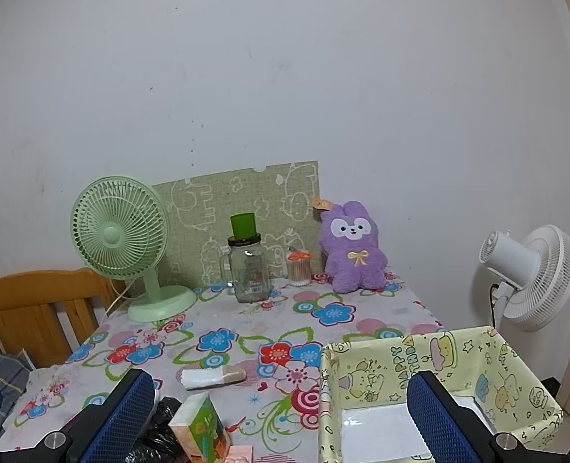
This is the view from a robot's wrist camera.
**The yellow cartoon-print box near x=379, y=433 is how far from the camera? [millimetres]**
271

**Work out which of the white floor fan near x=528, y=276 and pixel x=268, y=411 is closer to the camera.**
pixel x=268, y=411

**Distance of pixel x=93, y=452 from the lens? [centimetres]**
5.5

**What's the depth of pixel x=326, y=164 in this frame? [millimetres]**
772

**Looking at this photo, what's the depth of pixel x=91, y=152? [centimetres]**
74.7

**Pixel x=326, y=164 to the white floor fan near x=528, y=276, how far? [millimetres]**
586

